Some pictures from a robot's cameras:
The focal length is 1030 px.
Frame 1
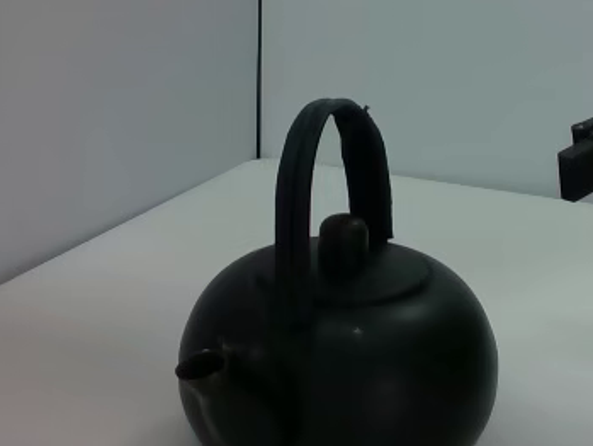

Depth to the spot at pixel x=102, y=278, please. approximately 654 mm
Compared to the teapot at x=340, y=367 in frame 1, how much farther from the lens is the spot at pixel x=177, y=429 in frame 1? approximately 94 mm
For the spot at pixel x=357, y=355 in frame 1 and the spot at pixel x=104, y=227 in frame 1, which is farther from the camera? the spot at pixel x=104, y=227 in frame 1
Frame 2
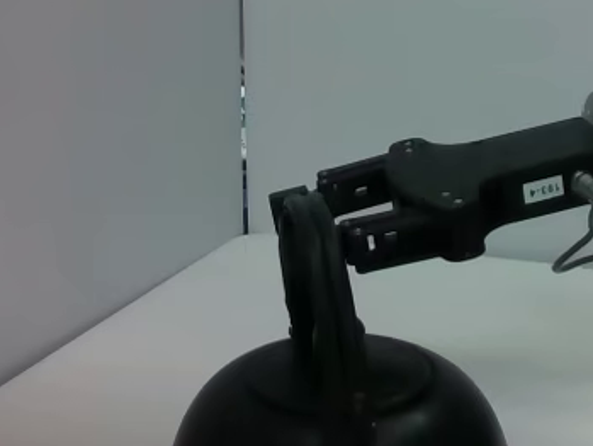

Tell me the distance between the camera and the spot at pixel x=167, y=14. approximately 738 mm
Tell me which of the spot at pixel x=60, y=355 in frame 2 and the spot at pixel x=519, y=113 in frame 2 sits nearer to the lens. the spot at pixel x=60, y=355 in frame 2
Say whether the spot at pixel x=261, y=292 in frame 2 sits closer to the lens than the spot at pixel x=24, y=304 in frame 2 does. no
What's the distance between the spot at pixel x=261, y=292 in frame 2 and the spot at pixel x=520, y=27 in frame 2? approximately 276 mm
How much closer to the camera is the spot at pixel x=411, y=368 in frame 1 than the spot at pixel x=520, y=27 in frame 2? 372 mm
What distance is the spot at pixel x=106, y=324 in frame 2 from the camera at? approximately 700 mm
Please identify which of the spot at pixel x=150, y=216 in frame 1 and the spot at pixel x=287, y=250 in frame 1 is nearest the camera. the spot at pixel x=287, y=250 in frame 1
